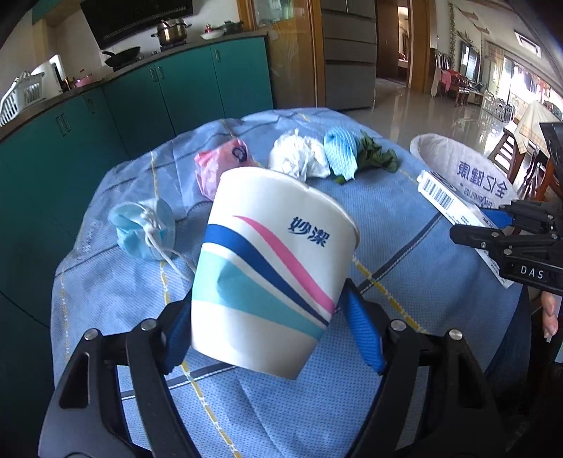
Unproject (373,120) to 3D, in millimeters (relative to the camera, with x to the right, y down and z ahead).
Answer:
(913, -960, 1642)

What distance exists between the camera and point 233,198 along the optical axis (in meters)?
0.092

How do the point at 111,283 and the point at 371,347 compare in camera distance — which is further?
the point at 111,283

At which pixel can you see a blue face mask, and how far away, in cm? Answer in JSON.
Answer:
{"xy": [144, 229], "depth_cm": 16.8}

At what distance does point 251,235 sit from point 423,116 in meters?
2.753

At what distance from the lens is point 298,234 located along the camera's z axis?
8.9cm

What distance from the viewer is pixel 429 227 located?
0.188 metres

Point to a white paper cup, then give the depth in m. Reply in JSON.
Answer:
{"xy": [271, 267], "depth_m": 0.084}

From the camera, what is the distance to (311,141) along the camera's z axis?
230 mm

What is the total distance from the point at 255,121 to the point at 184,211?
27.1cm

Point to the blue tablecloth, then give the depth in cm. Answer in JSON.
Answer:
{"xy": [404, 225], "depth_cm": 19.4}

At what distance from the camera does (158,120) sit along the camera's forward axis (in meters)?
1.329

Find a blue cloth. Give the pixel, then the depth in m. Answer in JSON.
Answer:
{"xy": [339, 151], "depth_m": 0.210}

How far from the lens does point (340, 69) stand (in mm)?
1433

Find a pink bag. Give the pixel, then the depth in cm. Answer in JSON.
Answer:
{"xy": [218, 165], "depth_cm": 19.8}

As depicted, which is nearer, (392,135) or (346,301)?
(346,301)

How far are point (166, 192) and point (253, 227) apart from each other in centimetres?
24.4

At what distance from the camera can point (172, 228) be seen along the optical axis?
0.679 feet

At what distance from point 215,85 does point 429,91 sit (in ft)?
12.963

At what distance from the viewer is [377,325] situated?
0.243 ft

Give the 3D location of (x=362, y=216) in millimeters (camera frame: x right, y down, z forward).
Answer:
(92, -11, 208)
